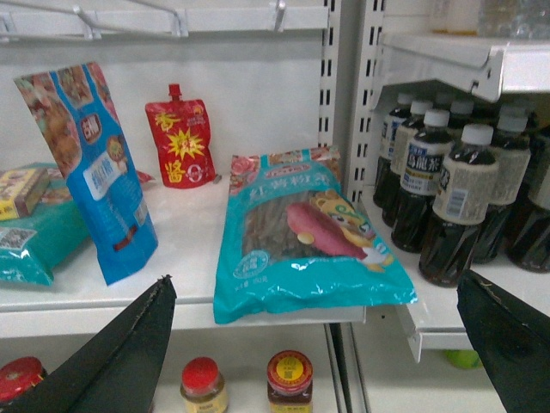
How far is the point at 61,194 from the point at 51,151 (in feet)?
0.616

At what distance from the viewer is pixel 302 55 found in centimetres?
57.7

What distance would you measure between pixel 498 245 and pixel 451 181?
0.172m

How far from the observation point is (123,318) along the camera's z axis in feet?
0.258

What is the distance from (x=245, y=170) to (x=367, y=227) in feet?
0.922

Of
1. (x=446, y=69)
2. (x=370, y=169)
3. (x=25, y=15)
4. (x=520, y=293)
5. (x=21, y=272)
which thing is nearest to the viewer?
(x=446, y=69)

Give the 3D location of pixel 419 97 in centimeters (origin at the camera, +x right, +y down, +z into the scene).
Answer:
(22.2, -19.0, 55.3)

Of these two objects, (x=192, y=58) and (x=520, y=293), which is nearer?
(x=520, y=293)

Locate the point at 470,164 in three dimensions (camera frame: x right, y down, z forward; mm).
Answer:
(211, -57, 384)

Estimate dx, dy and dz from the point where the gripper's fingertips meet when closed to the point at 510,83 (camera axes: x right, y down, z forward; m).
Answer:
(0.158, -0.120, 0.149)

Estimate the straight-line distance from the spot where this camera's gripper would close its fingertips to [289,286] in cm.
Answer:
24.8

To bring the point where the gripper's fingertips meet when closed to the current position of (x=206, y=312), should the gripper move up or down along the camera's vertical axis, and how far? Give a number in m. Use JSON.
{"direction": "down", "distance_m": 0.082}

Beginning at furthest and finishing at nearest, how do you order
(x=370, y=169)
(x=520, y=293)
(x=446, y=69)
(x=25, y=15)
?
(x=370, y=169), (x=25, y=15), (x=520, y=293), (x=446, y=69)

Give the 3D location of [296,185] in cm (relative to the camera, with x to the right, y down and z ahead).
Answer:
(2.0, -4.4, 50.8)

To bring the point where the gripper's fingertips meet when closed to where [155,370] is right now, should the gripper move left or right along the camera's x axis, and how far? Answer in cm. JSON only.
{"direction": "left", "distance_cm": 4.1}

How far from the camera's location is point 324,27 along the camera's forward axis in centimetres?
53.0

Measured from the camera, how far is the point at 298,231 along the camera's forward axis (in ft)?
1.321

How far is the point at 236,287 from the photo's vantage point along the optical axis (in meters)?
0.355

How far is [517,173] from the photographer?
17.05 inches

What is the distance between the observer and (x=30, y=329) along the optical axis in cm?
37.2

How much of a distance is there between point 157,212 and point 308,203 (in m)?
0.249

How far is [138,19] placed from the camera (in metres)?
0.514

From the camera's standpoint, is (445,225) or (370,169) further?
(370,169)

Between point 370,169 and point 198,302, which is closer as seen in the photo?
point 198,302

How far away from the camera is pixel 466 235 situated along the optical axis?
42.0 cm

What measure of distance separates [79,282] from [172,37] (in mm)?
378

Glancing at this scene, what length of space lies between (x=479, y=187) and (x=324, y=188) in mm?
193
